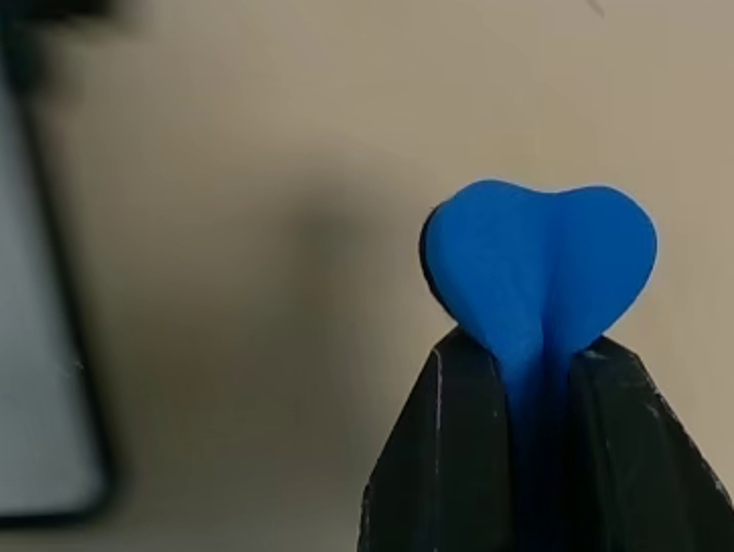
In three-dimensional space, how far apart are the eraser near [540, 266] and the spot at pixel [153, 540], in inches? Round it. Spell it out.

five inches

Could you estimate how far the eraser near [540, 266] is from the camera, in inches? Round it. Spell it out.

four inches

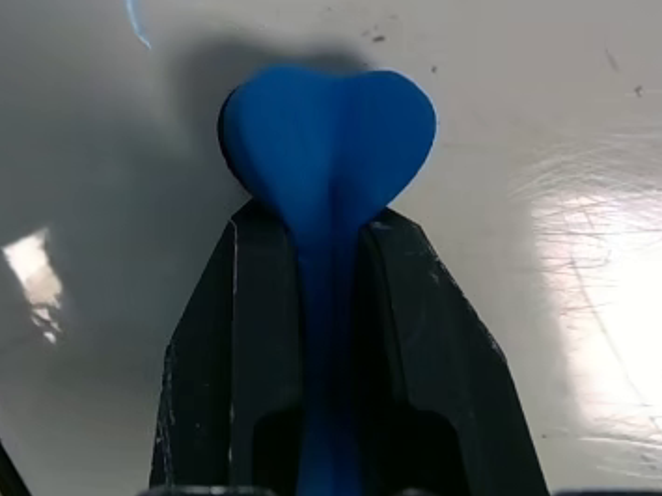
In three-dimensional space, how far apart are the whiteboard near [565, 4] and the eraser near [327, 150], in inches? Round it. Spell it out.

two inches

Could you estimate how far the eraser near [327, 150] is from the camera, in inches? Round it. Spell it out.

four inches

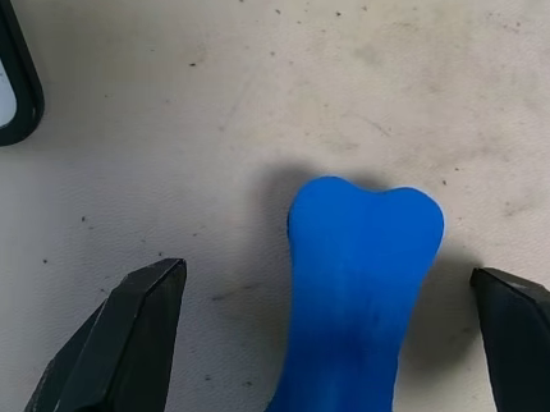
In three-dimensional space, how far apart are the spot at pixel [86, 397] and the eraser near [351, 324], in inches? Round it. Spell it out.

two inches

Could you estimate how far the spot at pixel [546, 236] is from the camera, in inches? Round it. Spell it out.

five inches

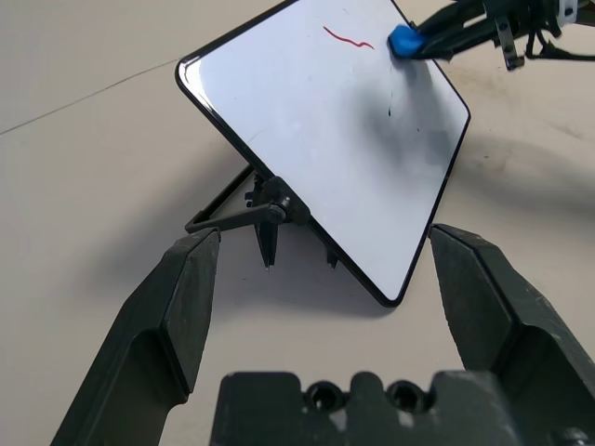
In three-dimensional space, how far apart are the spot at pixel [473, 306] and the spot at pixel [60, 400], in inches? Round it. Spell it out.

eight inches

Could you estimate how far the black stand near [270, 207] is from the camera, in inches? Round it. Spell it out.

eight inches

